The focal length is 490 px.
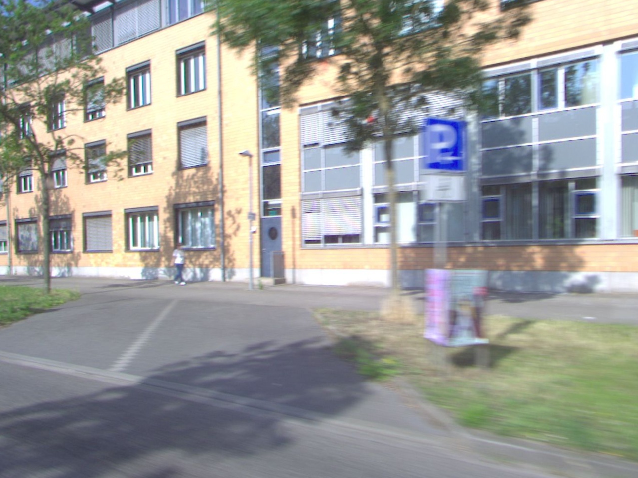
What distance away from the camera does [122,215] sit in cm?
2532

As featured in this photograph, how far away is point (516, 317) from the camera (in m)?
9.26

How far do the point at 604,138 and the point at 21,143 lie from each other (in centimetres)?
1876

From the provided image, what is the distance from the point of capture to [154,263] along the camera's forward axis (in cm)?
2380

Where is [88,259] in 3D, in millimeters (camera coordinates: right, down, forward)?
(-12302, 1089, 27105)

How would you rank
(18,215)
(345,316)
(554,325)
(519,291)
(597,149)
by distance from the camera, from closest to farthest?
1. (554,325)
2. (345,316)
3. (597,149)
4. (519,291)
5. (18,215)

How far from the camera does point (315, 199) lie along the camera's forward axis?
718 inches

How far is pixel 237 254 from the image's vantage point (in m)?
20.6

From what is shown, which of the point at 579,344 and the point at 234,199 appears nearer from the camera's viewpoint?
the point at 579,344

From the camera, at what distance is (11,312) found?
12.0m

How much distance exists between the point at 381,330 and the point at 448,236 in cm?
802

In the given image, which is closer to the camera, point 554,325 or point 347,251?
point 554,325

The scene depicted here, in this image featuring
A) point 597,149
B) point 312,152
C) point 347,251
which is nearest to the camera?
point 597,149

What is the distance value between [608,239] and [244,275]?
43.9 ft

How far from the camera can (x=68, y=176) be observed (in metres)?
28.9

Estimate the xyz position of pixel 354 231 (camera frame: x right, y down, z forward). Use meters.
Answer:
(1.27, -0.27, 17.23)

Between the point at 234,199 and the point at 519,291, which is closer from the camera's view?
the point at 519,291

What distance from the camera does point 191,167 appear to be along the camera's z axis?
2235 centimetres

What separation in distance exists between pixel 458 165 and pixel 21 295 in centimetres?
1618

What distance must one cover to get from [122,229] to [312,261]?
39.2ft

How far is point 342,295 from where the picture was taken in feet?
47.2

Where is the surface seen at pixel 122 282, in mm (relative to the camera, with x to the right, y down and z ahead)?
(-8552, 1845, 21961)

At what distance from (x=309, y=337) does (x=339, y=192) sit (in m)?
9.83
